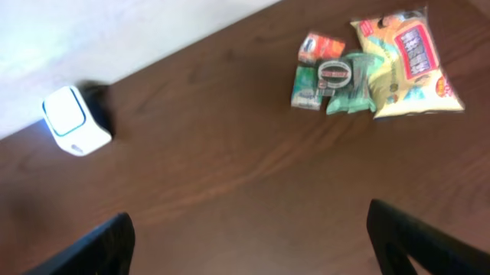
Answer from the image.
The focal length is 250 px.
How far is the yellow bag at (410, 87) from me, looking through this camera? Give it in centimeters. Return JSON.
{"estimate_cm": 38.4}

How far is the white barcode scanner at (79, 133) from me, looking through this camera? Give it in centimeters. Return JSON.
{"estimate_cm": 47.9}

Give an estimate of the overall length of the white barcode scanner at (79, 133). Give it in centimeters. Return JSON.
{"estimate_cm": 13.5}

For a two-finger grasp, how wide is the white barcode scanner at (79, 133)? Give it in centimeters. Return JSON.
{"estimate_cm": 8.6}

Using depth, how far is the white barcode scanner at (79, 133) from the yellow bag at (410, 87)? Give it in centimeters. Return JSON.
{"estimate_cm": 59.1}

